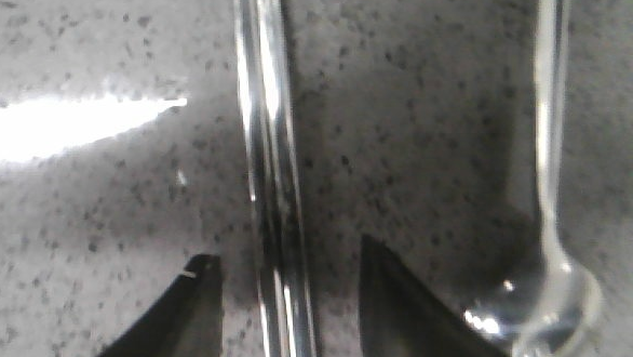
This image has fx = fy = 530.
sideways and vertical correction to aim the gripper at the spoon near (538,315)? No need to be exact. Move the gripper 7 cm right and 2 cm down.
How far past the fingertips, in the pointing direction, is the spoon near (538,315)? No need to be exact. The spoon near (538,315): 2 cm.
